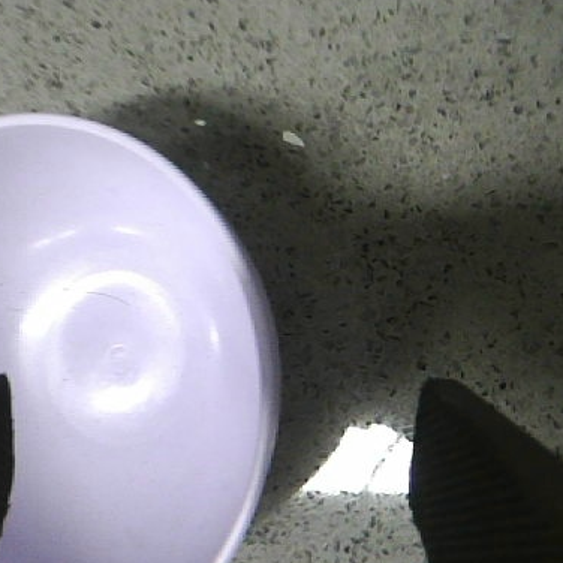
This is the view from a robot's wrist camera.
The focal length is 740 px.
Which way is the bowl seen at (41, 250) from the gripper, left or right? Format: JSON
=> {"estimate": "left"}
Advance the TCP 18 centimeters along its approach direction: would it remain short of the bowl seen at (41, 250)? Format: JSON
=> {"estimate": false}
